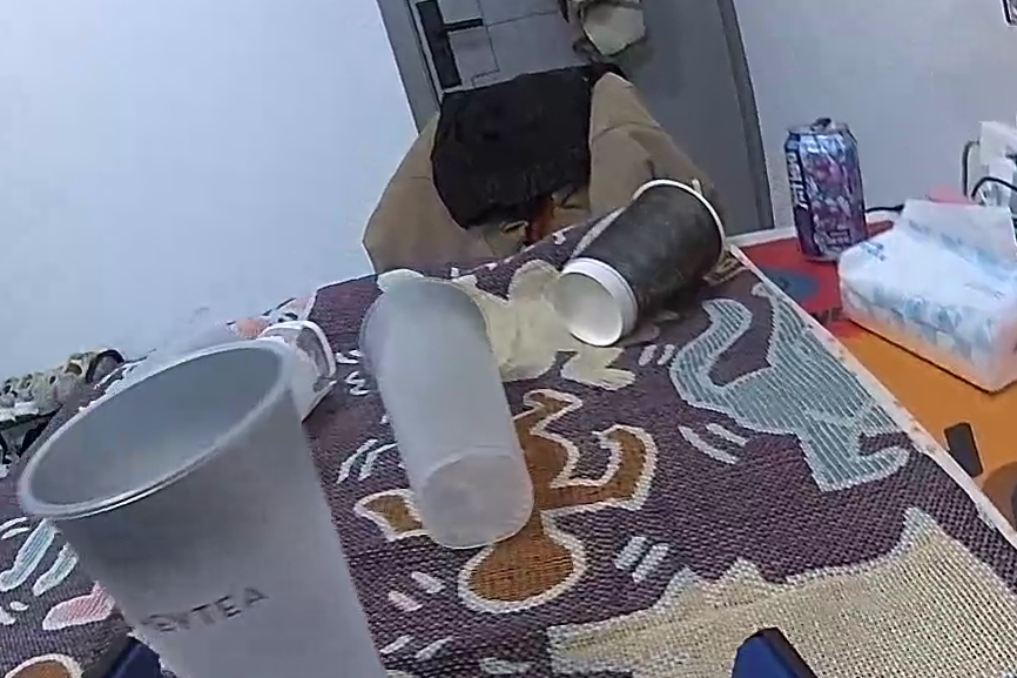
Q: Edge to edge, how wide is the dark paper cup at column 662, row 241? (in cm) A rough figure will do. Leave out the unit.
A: 7
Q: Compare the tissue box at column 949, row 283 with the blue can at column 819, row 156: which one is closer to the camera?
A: tissue box
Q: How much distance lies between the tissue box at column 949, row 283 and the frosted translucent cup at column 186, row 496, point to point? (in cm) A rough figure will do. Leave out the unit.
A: 41
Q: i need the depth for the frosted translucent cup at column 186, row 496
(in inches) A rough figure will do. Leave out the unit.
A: 6
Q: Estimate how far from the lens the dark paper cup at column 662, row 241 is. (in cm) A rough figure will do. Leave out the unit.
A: 50
